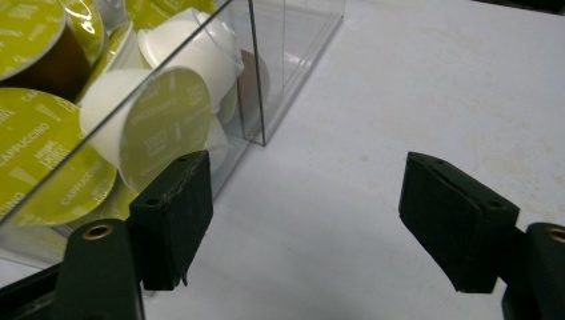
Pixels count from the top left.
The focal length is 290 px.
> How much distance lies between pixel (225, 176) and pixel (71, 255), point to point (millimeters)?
About 135 millimeters.
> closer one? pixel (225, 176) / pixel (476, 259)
Should be pixel (476, 259).
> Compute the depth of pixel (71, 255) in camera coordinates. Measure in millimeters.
56 millimeters.
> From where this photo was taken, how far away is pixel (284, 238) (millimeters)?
Looks like 168 millimeters.
